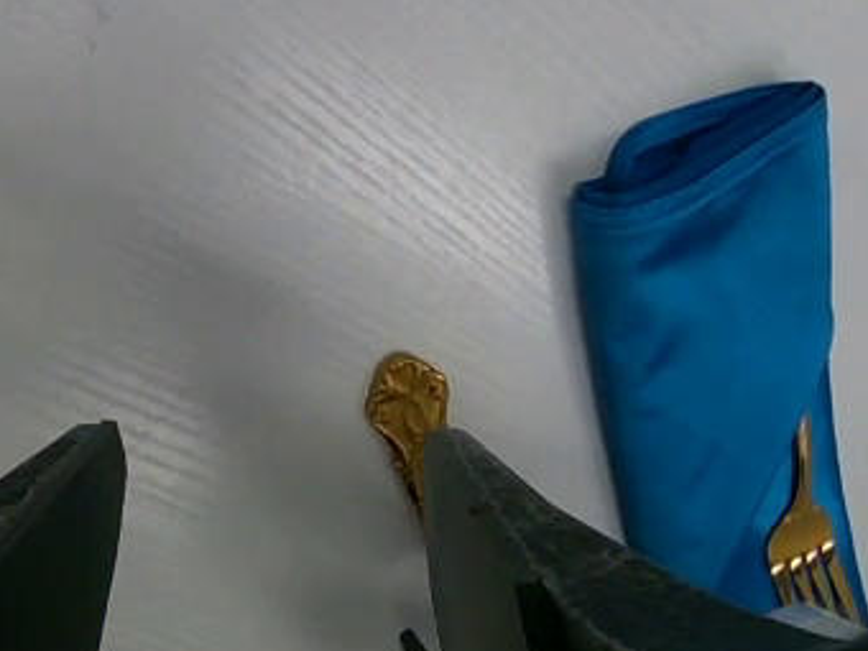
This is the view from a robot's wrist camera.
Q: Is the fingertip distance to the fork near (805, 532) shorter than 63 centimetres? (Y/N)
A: Y.
